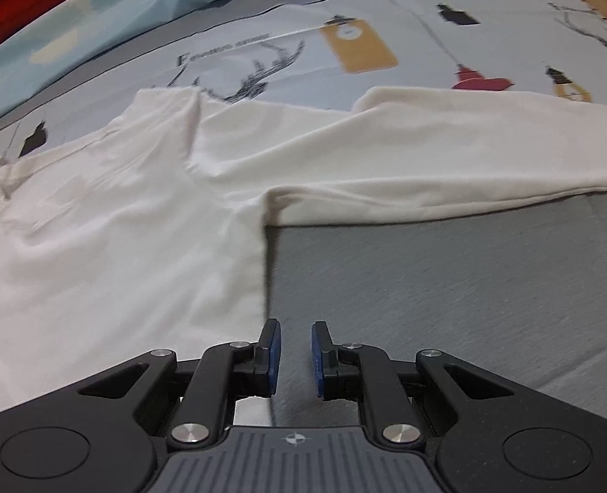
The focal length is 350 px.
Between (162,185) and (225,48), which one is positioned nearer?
(162,185)

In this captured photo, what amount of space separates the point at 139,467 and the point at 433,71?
39.8 cm

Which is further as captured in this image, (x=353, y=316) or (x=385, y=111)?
(x=385, y=111)

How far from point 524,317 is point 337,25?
1.281ft

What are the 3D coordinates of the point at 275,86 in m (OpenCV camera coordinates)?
(-0.028, -0.165, 0.345)

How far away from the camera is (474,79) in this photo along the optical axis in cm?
32.2

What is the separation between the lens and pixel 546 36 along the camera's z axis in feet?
1.173

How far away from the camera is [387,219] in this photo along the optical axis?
0.836ft

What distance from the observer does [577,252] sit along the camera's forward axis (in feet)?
0.734

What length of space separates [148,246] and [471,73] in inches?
14.27

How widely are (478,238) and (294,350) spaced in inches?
6.05

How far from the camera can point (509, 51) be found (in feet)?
1.124

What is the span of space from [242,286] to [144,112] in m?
0.253

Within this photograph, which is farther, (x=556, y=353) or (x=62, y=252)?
(x=62, y=252)

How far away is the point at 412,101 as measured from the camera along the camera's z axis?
1.013ft

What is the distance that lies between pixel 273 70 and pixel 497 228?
0.278 meters

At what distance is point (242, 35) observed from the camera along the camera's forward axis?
1.343 ft

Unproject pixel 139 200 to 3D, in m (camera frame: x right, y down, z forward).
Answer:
(-0.147, -0.041, 0.297)

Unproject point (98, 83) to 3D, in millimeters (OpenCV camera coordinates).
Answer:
(-295, -236, 420)

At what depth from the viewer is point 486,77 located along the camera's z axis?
0.322 meters

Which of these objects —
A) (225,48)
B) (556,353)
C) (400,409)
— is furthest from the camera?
(225,48)

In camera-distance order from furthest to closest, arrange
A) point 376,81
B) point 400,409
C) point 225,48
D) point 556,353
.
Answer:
1. point 225,48
2. point 376,81
3. point 556,353
4. point 400,409

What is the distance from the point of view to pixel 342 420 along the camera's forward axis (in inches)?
7.85
